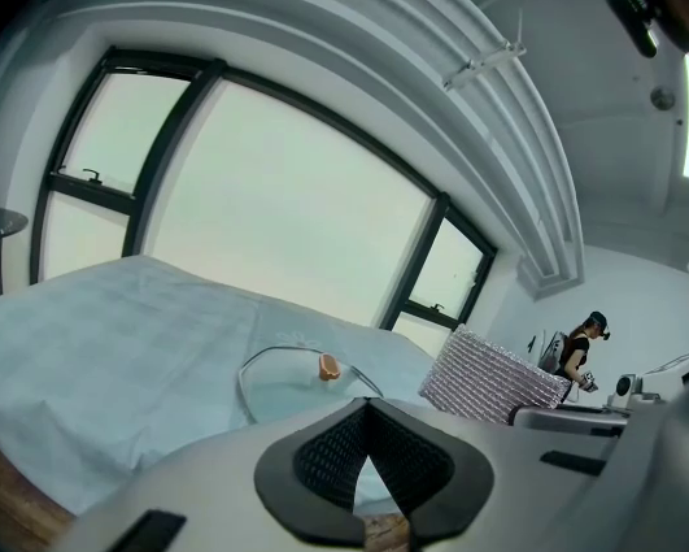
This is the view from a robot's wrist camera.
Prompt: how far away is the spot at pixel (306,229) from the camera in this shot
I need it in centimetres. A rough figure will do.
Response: 115

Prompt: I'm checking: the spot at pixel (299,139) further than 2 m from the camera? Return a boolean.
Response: False

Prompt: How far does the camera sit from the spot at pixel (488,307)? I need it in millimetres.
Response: 1566

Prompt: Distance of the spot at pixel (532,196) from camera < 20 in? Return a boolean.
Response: False

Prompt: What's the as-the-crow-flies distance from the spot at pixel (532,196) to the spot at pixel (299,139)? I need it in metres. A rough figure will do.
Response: 1.59

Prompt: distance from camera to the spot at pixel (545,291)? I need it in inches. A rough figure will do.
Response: 66

